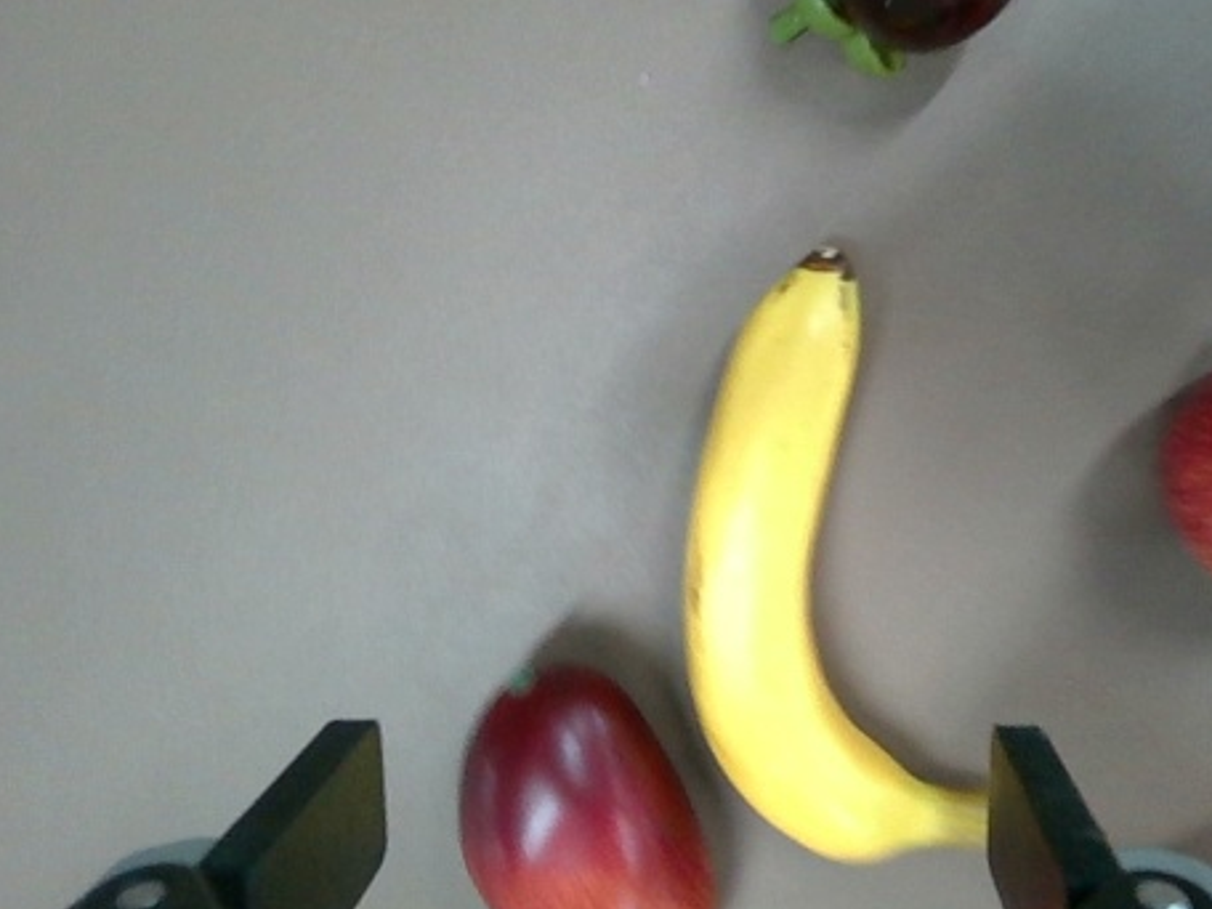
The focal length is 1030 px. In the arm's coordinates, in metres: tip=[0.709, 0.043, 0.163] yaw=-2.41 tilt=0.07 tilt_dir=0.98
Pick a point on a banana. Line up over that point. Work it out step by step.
Banana: pixel (758, 594)
Spot straight below the gripper: (748, 564)
Gap right in the image ≈ 0.003 m
Gap up in the image ≈ -0.008 m
Image right, in the arm's axes = (cos(yaw), sin(yaw)) = (cos(-2.41), sin(-2.41)) = (-0.744, -0.668)
Image up, in the arm's axes = (-sin(yaw), cos(yaw)) = (0.668, -0.744)
Move = gap right × image right + gap up × image up = 0.003 × (-0.744, -0.668) + (-0.008) × (0.668, -0.744) = (-0.008, 0.004) m
Target = tip + move = (0.709, 0.043) + (-0.008, 0.004) = (0.701, 0.047) m
Distance to move = √((-0.008)² + 0.004²) = 0.009 m
Already lined up (within 0.02 m)? 0.009 < 0.02, so yes
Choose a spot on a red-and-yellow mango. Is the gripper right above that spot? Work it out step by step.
Red-and-yellow mango: pixel (586, 841)
Spot straight below the gripper: (748, 564)
Gap right in the image ≈ -0.046 m
Gap up in the image ≈ -0.077 m
Image right, in the arm's axes = (cos(yaw), sin(yaw)) = (cos(-2.41), sin(-2.41)) = (-0.744, -0.668)
Image up, in the arm's axes = (-sin(yaw), cos(yaw)) = (0.668, -0.744)
Move = gap right × image right + gap up × image up = -0.046 × (-0.744, -0.668) + (-0.077) × (0.668, -0.744) = (-0.017, 0.088) m
Target = tip + move = (0.709, 0.043) + (-0.017, 0.088) = (0.692, 0.131) m
Distance to move = √((-0.017)² + 0.088²) = 0.090 m
Lined up (within 0.02 m)? 0.090 ≥ 0.02, so no
